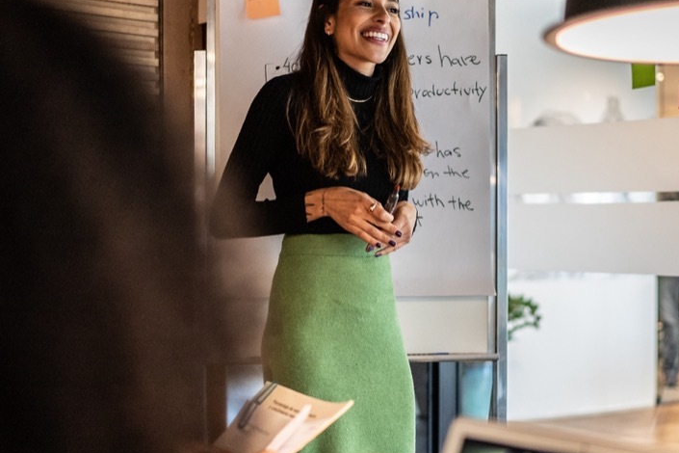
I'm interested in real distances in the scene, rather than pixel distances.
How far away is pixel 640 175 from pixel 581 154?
0.30 m

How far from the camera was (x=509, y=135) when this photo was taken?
4.61 meters

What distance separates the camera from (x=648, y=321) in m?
4.60

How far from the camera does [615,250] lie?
406 centimetres

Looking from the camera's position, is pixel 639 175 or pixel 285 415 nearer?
pixel 285 415

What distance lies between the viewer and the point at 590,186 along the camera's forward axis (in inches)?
165

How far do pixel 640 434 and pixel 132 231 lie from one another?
4904 mm

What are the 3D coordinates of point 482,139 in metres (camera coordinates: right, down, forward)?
(0.47, -0.29, 3.46)

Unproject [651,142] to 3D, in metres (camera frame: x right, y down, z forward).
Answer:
(1.17, -0.32, 3.97)

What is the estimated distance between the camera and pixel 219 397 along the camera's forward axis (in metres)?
1.68

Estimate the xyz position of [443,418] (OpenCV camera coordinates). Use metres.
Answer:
(0.40, 0.74, 4.06)

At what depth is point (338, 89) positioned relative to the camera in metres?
2.85

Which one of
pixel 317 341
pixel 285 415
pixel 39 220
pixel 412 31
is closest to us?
pixel 39 220

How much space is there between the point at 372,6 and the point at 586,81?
2087 millimetres

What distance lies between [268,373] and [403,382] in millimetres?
358

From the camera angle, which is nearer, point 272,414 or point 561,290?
point 272,414

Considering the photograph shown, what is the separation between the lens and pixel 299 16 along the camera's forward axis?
131 inches

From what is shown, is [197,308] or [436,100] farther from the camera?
[436,100]

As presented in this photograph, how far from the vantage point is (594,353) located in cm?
528

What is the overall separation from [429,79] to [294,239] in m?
0.96

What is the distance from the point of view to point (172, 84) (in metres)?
3.43

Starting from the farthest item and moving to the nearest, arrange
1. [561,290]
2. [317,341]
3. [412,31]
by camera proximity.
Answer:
[561,290] → [412,31] → [317,341]

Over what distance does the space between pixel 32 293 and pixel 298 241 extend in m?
2.29
